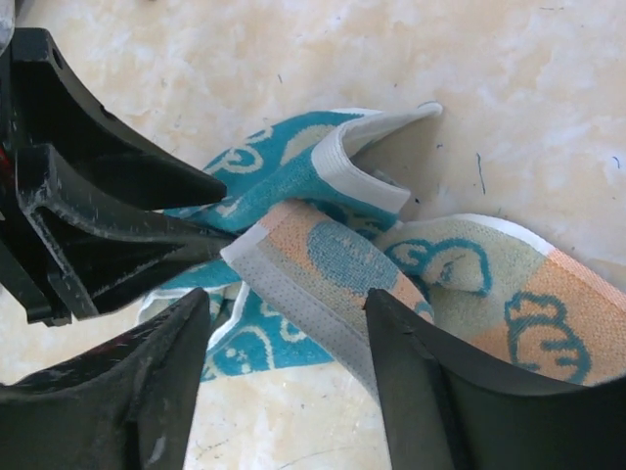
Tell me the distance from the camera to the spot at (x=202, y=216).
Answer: 23.3 centimeters
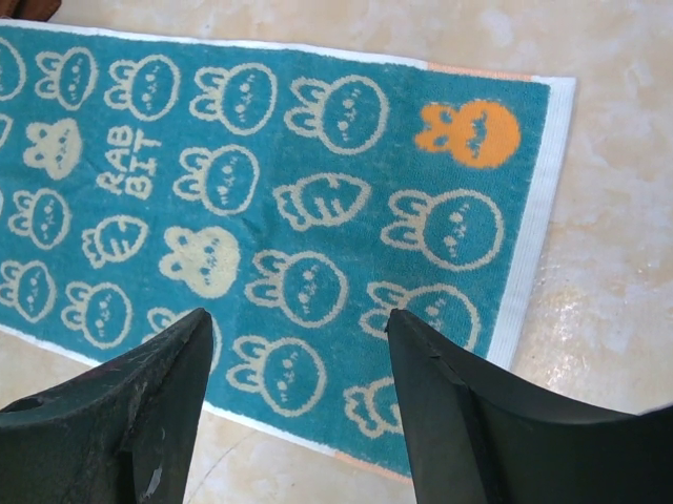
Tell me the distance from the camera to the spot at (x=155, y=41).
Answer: 33.4 centimeters
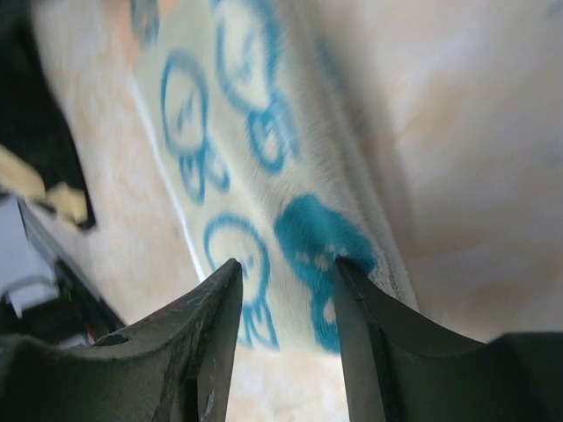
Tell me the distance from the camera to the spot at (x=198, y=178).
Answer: 20.0 centimeters
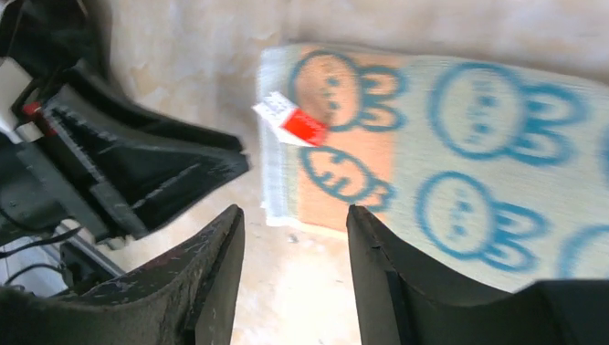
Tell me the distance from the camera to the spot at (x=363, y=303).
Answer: 11.6 centimeters
